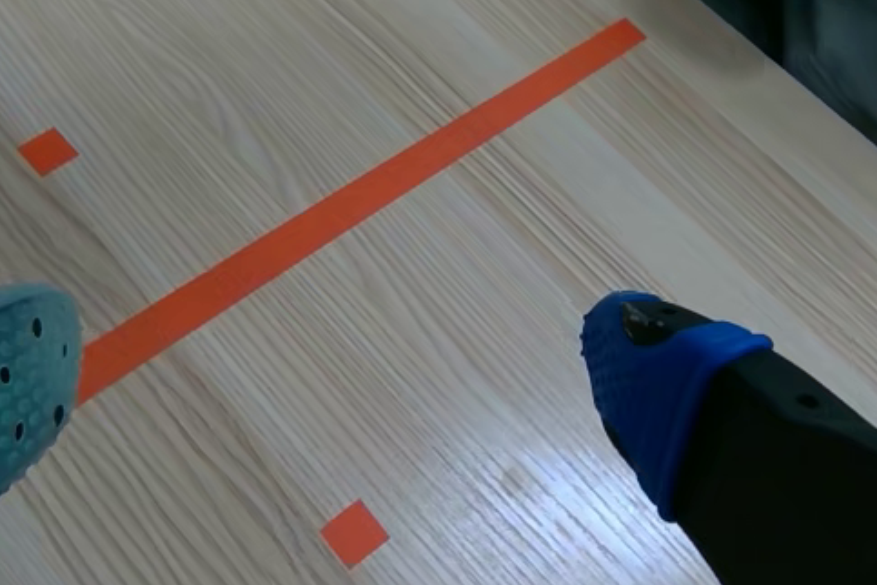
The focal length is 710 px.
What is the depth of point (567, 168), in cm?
38.6
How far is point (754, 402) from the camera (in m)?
0.082
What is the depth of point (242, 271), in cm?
31.8
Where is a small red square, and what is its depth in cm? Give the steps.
Location: (353, 533)
Opposite edges: (338, 514), (369, 554)
Apparent span = √((369 − 338)² + (554 − 514)²) = 51 px
Actual span ≈ 1.9 cm
Distance = focal length × actual span / apparent span = 710 × 1.9 / 51 = 26.5 cm
